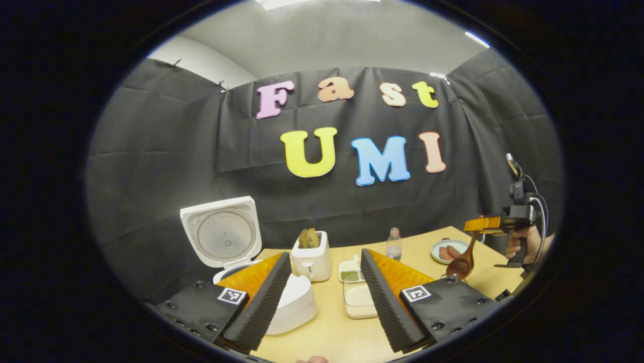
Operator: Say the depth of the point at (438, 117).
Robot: About 34.8 inches.
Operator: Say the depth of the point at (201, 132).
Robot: About 32.4 inches.
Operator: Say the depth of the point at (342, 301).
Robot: About 16.6 inches.
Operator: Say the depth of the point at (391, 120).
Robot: About 36.7 inches.
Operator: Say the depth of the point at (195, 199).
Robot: About 30.3 inches.
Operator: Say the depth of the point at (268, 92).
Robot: About 37.0 inches.
